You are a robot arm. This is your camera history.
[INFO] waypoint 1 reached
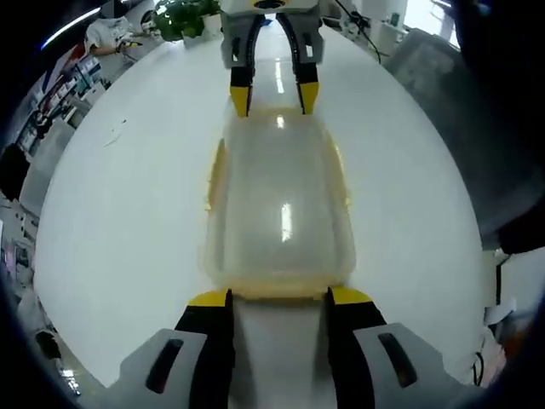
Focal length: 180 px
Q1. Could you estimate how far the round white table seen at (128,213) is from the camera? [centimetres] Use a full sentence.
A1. In this image, the depth of the round white table seen at (128,213) is roughly 15.7 cm.

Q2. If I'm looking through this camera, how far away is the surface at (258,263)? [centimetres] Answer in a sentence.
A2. The camera's distance to the surface at (258,263) comes out to 12.7 cm.

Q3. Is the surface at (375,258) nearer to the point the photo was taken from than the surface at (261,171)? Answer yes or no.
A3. Yes

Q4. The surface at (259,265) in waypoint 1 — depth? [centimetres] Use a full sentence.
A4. Measured from the camera, the surface at (259,265) in waypoint 1 is 12.7 cm away.

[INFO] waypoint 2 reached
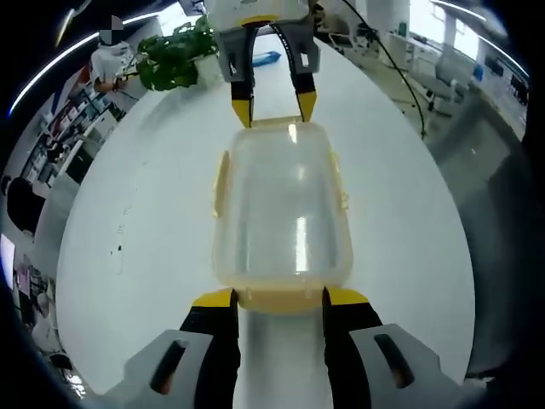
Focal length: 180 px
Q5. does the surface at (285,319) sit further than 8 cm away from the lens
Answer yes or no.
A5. Yes

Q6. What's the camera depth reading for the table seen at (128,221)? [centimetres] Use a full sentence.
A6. The distance from the camera to the table seen at (128,221) is 26.0 cm.

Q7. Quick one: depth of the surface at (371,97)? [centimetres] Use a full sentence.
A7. From where the picture was taken, the surface at (371,97) is about 33.6 cm away.

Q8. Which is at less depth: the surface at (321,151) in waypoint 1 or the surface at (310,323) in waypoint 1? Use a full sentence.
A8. Weighing the surface at (321,151) in waypoint 1 against the surface at (310,323) in waypoint 1 for camera distance, the nearer is the surface at (310,323) in waypoint 1.

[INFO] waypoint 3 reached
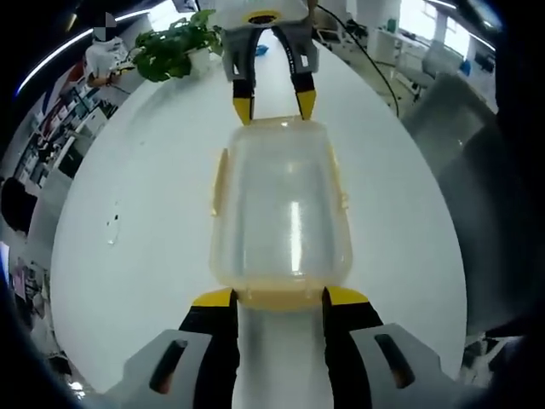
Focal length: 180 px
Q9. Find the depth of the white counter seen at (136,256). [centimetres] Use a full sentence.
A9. The camera sees the white counter seen at (136,256) at a depth of 20.9 cm.

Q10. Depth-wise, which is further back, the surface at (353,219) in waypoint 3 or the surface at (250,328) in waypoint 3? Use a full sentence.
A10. When the surface at (353,219) in waypoint 3 and the surface at (250,328) in waypoint 3 are compared by camera distance, the farther is the surface at (353,219) in waypoint 3.

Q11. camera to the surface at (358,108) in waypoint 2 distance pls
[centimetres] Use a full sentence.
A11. From the lens, the surface at (358,108) in waypoint 2 is about 31.4 cm away.

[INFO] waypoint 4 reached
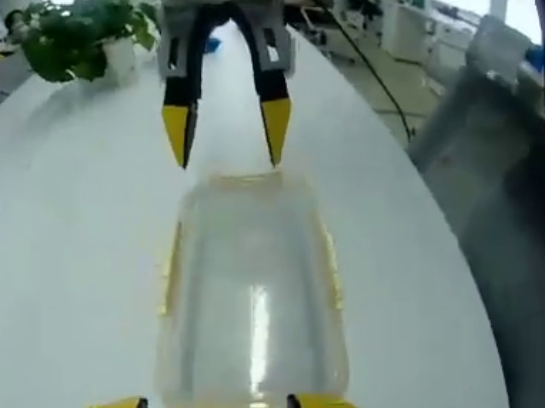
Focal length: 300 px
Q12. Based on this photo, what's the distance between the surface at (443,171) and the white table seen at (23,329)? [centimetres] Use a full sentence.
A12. The white table seen at (23,329) lies at a distance from the surface at (443,171) of about 55.5 cm.

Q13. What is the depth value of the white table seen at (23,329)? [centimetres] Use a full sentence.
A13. The z-distance from the camera to the white table seen at (23,329) is 21.0 cm.

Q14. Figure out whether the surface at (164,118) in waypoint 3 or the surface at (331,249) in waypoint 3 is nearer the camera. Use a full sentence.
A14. In the depth comparison of the surface at (331,249) in waypoint 3 and the surface at (164,118) in waypoint 3, the closer one is the surface at (331,249) in waypoint 3.

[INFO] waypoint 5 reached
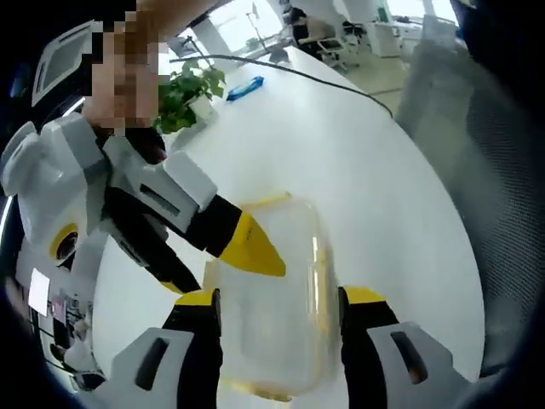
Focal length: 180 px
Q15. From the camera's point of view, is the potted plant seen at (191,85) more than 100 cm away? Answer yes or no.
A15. No

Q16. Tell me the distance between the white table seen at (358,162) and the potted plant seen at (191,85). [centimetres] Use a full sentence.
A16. The real-world distance between the white table seen at (358,162) and the potted plant seen at (191,85) is approximately 62.7 cm.

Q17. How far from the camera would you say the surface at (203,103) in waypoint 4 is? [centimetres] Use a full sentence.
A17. Along the camera's viewing axis, the surface at (203,103) in waypoint 4 is 51.9 cm out.

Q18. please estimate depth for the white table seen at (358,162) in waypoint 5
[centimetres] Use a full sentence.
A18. The image puts the white table seen at (358,162) in waypoint 5 at a depth of 24.9 cm.

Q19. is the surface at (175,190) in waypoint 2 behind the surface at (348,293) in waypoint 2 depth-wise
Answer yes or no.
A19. Yes

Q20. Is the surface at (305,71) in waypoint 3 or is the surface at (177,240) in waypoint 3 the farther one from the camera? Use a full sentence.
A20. Measured from the camera, the farther of the surface at (305,71) in waypoint 3 and the surface at (177,240) in waypoint 3 is the surface at (177,240) in waypoint 3.

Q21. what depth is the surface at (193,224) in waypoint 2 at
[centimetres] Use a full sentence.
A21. Along the camera's viewing axis, the surface at (193,224) in waypoint 2 is 23.5 cm out.

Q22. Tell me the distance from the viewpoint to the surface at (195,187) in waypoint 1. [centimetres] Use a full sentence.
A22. Measured from the camera, the surface at (195,187) in waypoint 1 is 16.5 cm away.

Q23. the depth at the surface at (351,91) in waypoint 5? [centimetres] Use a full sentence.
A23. Relative to the camera, the surface at (351,91) in waypoint 5 sits at a depth of 36.7 cm.

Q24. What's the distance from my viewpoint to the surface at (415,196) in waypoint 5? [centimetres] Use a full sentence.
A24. The surface at (415,196) in waypoint 5 has a depth from the camera of 18.4 cm.

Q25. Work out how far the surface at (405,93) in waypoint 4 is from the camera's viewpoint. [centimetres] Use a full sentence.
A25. As far as I can tell, the surface at (405,93) in waypoint 4 is 259.3 cm from the camera.

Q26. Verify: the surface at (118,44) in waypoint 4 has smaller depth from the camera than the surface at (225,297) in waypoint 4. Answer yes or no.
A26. No

